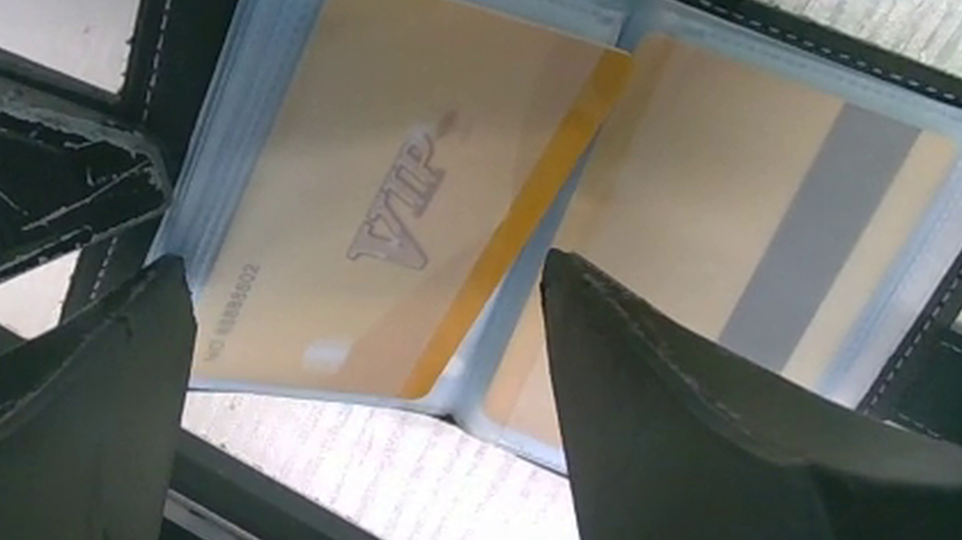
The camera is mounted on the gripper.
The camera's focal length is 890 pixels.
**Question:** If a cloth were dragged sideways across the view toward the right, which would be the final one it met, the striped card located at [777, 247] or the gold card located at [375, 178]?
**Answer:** The striped card.

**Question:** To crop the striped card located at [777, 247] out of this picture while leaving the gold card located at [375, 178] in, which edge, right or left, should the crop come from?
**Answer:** Right.

